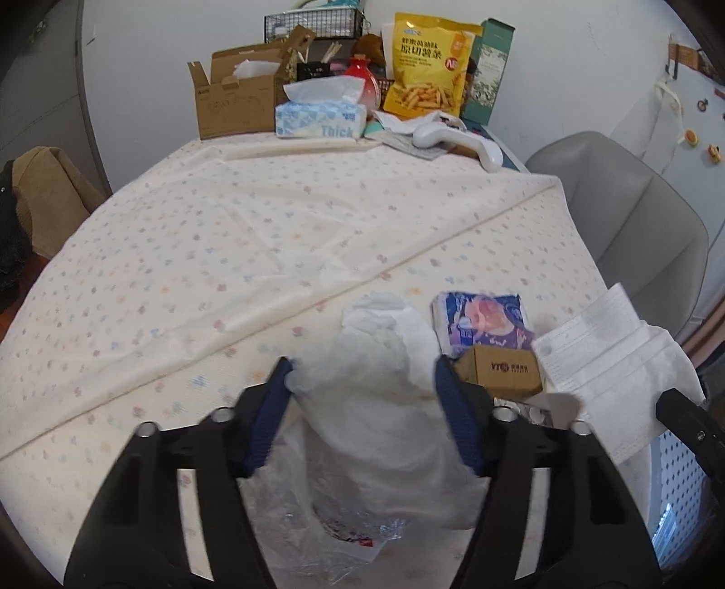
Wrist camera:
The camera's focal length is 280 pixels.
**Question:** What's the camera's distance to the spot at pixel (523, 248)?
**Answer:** 26 cm.

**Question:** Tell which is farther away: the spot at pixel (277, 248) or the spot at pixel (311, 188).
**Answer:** The spot at pixel (311, 188).

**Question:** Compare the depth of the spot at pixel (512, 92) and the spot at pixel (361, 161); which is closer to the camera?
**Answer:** The spot at pixel (361, 161).

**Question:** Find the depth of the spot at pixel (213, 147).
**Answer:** 31 cm.

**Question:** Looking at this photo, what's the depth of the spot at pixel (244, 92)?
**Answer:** 35 cm.

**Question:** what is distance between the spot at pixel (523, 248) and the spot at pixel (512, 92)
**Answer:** 74 cm.

